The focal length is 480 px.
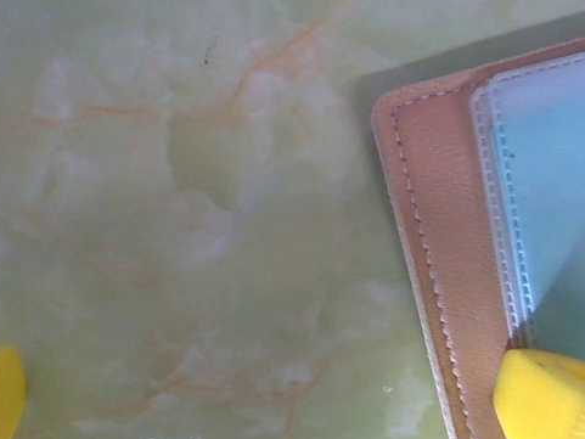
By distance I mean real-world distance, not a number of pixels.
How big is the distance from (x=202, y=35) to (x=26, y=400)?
81mm

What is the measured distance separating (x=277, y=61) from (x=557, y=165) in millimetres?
55

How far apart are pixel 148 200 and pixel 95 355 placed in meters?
0.033

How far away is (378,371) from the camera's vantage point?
9.9 cm

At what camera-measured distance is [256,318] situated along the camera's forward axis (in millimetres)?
96

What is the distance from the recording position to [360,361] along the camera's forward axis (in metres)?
0.099

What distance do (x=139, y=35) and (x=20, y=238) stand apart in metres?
0.046

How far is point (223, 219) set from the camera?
0.307 feet

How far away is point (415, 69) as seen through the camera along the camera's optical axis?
94 mm

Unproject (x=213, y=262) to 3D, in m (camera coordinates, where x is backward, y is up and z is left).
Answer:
(-0.094, -0.008, 0.016)

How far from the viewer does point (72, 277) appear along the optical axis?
92 millimetres

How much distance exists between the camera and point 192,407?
9.7cm

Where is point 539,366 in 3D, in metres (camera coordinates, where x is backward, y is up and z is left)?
(-0.084, -0.024, -0.041)

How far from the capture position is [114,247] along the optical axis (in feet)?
0.303

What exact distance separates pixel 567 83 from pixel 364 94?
0.035 m

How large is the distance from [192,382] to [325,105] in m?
0.061

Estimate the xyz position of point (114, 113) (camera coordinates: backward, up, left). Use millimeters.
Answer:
(-90, 21, 35)

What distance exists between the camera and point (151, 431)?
0.097m
